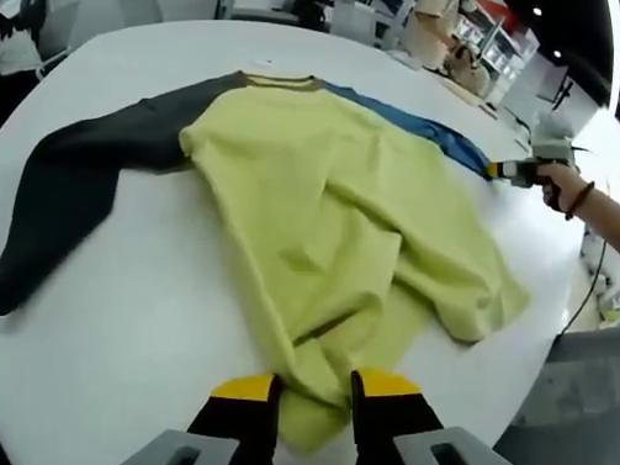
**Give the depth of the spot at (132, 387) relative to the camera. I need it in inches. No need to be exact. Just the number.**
4

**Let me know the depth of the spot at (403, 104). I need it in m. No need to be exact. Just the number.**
0.46

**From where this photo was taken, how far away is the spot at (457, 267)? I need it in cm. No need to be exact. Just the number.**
18

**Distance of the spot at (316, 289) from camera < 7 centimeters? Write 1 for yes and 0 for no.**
0

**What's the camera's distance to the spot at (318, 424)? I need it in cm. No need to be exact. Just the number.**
11

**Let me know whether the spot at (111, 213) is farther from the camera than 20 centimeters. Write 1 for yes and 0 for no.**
0

